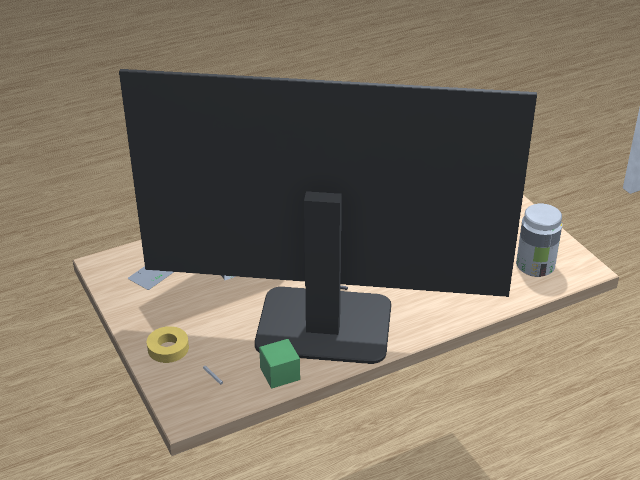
Estimate how far the block at [279, 363] lies from point [142, 53] in the physical scene. In centimetres, please.
306

What's the camera's distance to point [460, 289], in centimetres?
170

Which has the larger distance to the camera, the block at [279, 363] or point [142, 53]?
point [142, 53]

Work out how far the monitor at [328, 193] is from the camera's viewpoint. In centimetres, please.
161

For this image, determine the depth of the jar at [539, 240]. In centimetres, please.
183

For this image, is the camera closer to point [243, 30] or not, when compared with point [209, 269]?
No.

What's the spatial distance between point [209, 269] and point [526, 272], in centimetres?
57

